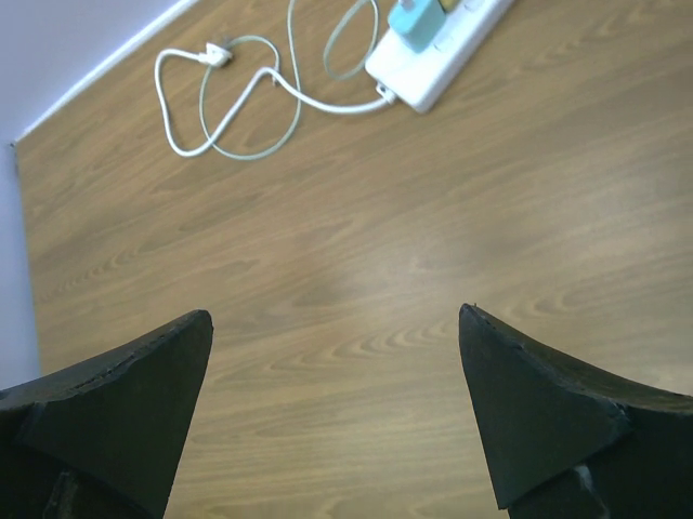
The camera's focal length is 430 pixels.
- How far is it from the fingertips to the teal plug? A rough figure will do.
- 13 inches
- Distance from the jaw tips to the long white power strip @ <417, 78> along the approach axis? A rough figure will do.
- 12 inches
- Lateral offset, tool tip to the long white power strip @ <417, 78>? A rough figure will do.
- 3 inches to the right
